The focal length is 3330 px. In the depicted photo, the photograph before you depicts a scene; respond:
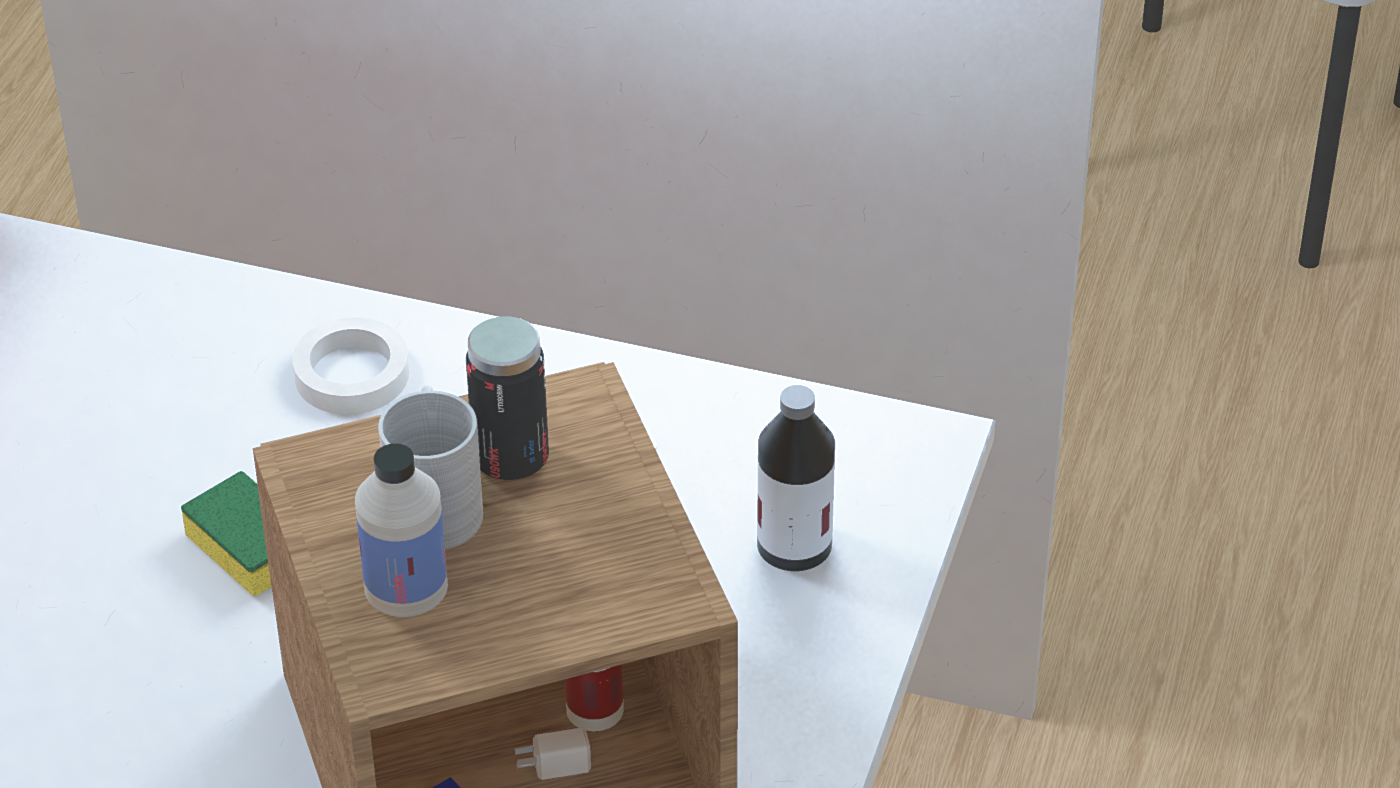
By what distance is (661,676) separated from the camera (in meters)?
2.798

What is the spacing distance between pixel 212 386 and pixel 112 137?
62.7 cm

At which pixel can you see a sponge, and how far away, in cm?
(231, 530), 295.1 cm

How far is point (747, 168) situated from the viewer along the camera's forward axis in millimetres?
3420

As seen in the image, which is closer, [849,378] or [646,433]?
[646,433]

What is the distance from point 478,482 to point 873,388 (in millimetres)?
1050

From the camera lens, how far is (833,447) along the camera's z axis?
2893mm

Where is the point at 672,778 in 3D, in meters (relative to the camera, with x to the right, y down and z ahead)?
(-0.023, 0.320, 2.773)

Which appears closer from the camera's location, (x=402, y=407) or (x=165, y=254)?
(x=402, y=407)

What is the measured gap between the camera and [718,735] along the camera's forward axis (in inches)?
103.96

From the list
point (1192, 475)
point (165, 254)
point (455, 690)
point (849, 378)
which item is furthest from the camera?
point (1192, 475)

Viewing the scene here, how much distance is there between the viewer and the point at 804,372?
3.592 meters

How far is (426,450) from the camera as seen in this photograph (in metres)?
2.628

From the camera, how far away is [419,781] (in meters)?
2.772

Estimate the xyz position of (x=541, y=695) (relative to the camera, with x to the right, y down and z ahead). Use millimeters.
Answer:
(-135, 257, 2840)

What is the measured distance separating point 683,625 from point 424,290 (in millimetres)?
1211

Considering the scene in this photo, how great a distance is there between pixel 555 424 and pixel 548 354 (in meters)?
0.469

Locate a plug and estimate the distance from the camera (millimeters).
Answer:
(558,754), 2752 millimeters

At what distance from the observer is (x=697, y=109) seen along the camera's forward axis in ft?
11.112
